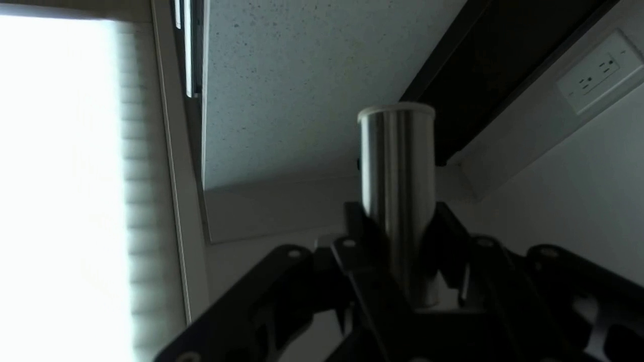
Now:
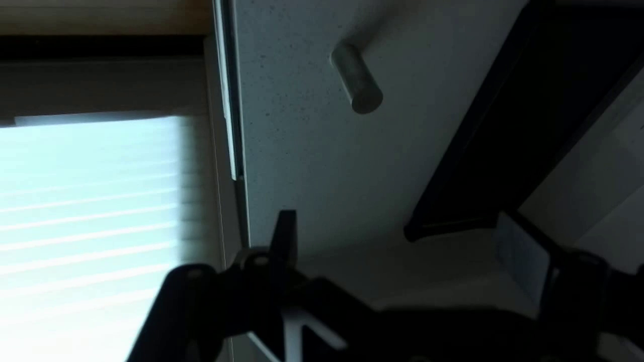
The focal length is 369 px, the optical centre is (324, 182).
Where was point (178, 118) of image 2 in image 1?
[114, 24]
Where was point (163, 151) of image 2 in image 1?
[99, 59]
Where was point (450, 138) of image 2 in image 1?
[414, 74]
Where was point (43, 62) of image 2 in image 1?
out of view
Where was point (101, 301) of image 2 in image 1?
[34, 218]
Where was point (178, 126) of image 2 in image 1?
[115, 32]
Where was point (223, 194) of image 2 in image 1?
[171, 113]
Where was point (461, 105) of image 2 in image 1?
[431, 41]
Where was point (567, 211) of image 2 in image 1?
[502, 155]
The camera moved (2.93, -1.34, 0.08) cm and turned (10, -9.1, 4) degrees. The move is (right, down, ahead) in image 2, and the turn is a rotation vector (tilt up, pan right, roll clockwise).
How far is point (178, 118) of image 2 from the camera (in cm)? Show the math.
In image 1: (114, 24)
Lens distortion: small
Corrected for the turn = (114, 24) rotated by (-10, 9.1, -4) degrees = (187, 115)
Parallax in x = 187 - 178 = 9 px, too small to triangulate
Depth by eye ≈ 107.0 cm
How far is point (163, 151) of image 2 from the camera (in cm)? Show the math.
In image 1: (99, 59)
Lens distortion: small
Corrected for the turn = (99, 59) rotated by (-10, 9.1, -4) degrees = (174, 146)
Parallax in x = 174 - 163 = 11 px
Pixels from centre = 174 - 324 = -150 px
Depth = (focal length * move right - pixels from centre * move ahead) / parallax = (369 * 2.93 - (-150) * 0.08) / 11 = (1081.17 - (-12)) / 11 = 1093.17 / 11 = 99.4 cm
